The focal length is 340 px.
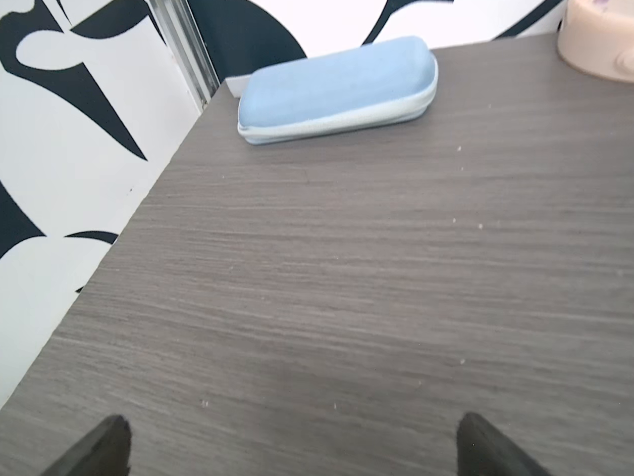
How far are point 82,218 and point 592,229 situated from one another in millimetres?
405

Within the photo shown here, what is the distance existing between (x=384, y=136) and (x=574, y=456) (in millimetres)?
224

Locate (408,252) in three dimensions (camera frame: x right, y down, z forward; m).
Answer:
(0.054, 0.009, 0.213)

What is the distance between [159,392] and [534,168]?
0.267 metres

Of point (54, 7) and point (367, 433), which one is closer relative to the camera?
point (367, 433)

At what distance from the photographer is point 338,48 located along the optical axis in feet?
1.369

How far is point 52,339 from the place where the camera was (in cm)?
22.0

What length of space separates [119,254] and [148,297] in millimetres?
60

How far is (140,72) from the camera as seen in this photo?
387 mm

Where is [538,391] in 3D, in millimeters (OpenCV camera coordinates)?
(94, 62, 155)

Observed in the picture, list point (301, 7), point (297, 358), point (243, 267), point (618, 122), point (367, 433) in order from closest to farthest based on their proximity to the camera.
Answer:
point (367, 433)
point (297, 358)
point (243, 267)
point (618, 122)
point (301, 7)

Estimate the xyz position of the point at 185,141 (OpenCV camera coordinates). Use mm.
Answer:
(-144, -98, 358)

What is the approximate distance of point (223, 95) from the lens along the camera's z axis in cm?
41.0

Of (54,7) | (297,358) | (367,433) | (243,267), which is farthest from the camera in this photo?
(54,7)

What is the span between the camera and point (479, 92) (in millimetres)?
308

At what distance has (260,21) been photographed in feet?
1.357

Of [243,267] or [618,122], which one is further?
[618,122]

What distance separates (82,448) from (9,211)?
286mm

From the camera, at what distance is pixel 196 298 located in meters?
0.220

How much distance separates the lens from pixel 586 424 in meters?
0.145

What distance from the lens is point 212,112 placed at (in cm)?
38.5

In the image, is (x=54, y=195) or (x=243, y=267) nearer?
(x=243, y=267)

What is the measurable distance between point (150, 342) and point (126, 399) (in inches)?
1.30
